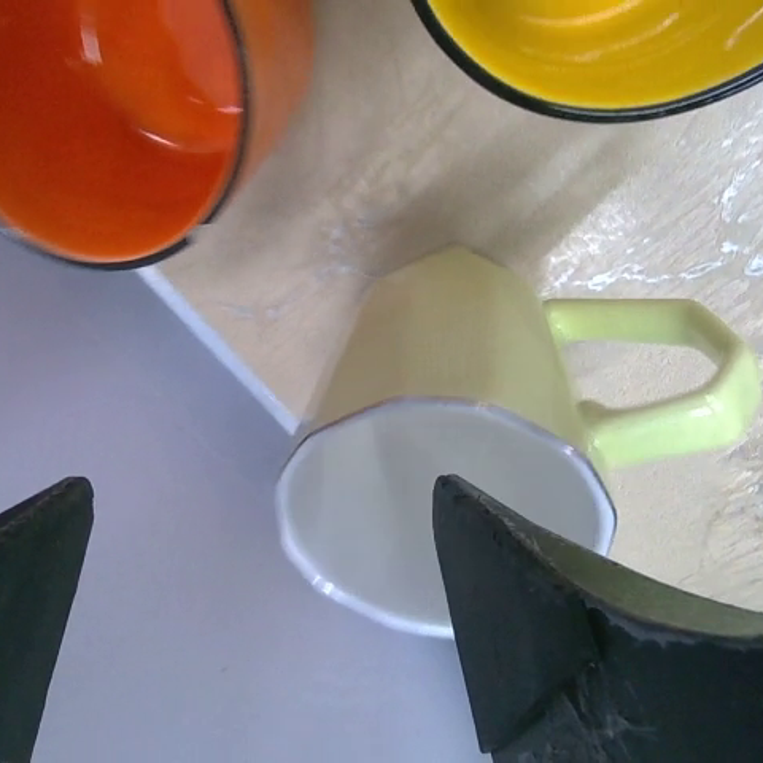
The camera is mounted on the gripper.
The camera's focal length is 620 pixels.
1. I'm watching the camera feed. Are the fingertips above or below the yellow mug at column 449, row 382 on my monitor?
below
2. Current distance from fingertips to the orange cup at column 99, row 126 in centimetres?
13.5 cm
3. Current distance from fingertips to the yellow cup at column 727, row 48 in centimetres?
12.9 cm
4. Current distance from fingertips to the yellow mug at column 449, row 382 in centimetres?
5.1 cm
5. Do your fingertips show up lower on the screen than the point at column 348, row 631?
no
